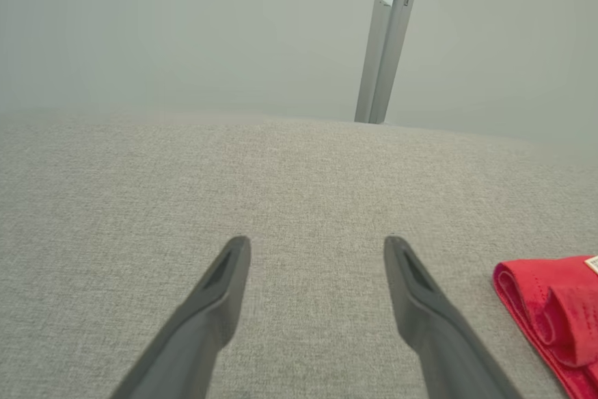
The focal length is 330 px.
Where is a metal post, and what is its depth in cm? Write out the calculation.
Pixel: (382, 58)
Edges: (366, 53), (399, 60)
Span in pixels = sqrt((399 - 366)**2 + (60 - 53)**2) = 34 px
Actual span ~ 7.0 cm
Depth = focal length * actual span / span in pixels = 330 * 7.0 / 34 = 67.9 cm
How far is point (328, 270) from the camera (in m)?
0.207
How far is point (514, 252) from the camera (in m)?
0.233
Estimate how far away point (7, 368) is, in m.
0.149
